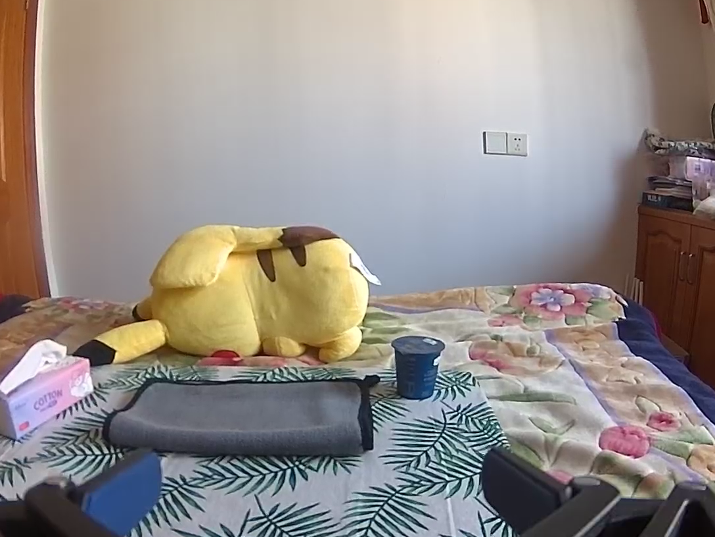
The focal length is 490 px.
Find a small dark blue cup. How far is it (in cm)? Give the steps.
Position in the image: (418, 355)
Edges: (412, 399), (418, 336)
Size in pixels = √((418 − 412)² + (399 − 336)²) = 63 px
Real size ≈ 7.8 cm
Depth = focal length × real size / size in pixels = 490 × 7.8 / 63 = 60.7 cm
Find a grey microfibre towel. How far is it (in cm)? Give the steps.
Position in the image: (224, 418)
Edges: (108, 420), (370, 416)
Size in pixels = √((370 − 108)² + (420 − 416)²) = 262 px
Real size ≈ 28.8 cm
Depth = focal length × real size / size in pixels = 490 × 28.8 / 262 = 53.9 cm
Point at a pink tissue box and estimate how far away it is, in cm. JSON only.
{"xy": [12, 415], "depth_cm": 47.8}
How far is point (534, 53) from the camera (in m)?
1.43
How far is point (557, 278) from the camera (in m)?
1.69
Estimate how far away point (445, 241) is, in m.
1.70
